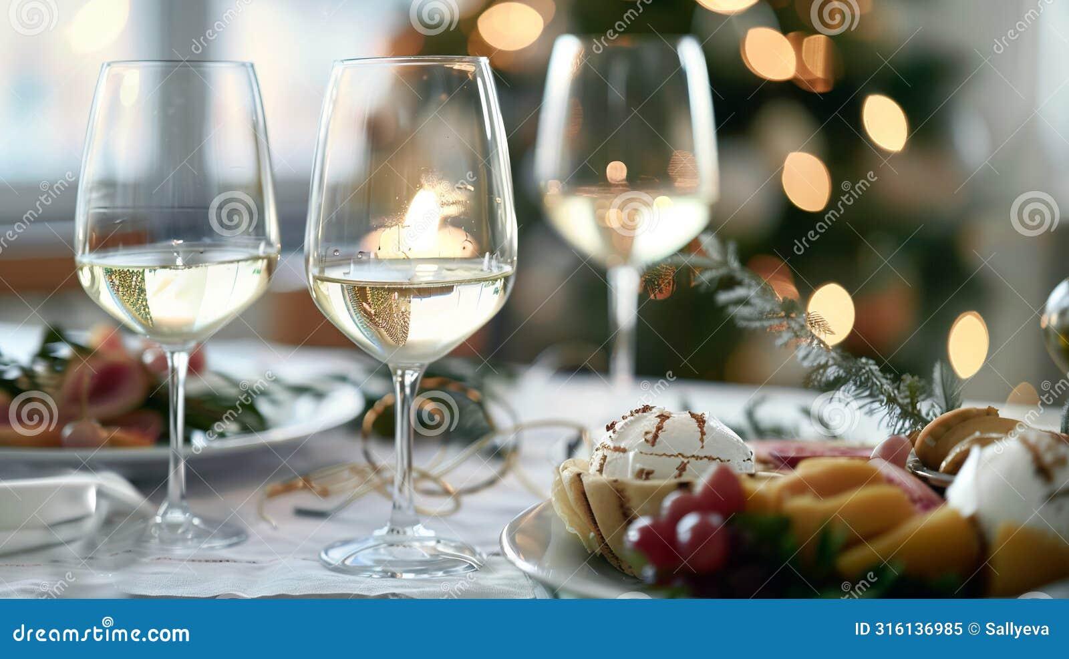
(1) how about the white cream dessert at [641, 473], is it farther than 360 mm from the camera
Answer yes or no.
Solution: yes
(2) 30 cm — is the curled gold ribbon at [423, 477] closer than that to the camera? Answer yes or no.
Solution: no
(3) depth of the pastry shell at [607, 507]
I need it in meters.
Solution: Close to 0.624 m.
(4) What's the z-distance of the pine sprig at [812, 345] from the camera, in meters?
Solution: Estimated at 0.712 m.
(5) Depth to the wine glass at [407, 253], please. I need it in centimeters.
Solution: The camera is 68.3 cm from the wine glass at [407, 253].
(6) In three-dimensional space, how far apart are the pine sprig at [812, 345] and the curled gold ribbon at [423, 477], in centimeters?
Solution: Roughly 21.6 cm in a straight line.
